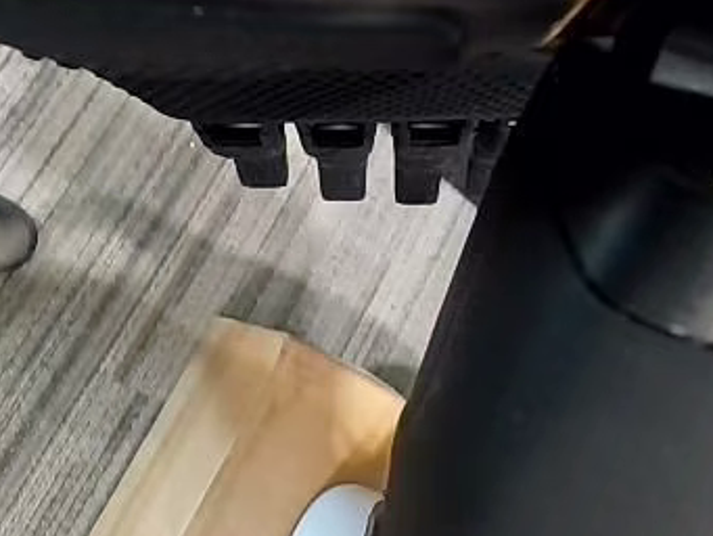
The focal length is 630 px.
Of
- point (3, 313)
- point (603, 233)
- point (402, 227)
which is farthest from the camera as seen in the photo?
point (402, 227)

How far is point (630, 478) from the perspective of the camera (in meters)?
0.072

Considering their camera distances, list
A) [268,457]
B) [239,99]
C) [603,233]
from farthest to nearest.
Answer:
[268,457], [239,99], [603,233]

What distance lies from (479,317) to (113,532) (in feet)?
1.678

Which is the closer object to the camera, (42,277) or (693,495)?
(693,495)

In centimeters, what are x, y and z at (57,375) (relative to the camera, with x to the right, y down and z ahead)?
(-24.1, 8.7, 53.1)

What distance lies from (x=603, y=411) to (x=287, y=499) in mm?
389

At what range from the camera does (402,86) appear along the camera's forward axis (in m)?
0.084

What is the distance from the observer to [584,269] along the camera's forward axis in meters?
0.063

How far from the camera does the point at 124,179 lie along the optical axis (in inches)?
21.59

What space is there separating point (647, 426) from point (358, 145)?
118mm

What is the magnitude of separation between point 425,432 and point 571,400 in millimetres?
23

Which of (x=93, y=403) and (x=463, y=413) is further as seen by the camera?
(x=93, y=403)

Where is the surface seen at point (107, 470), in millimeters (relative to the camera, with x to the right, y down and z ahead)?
(-206, 168, 547)

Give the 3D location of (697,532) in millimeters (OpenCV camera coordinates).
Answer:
(42, 32, 77)

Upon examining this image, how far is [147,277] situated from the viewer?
1.826 ft

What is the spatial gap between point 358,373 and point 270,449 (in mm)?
79

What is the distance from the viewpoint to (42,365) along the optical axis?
527 millimetres

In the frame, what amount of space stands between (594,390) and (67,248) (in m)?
0.535

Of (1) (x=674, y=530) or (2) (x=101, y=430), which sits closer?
(1) (x=674, y=530)

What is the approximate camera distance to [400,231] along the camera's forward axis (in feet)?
2.158

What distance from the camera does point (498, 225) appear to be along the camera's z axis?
0.232ft

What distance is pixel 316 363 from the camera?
0.442 meters
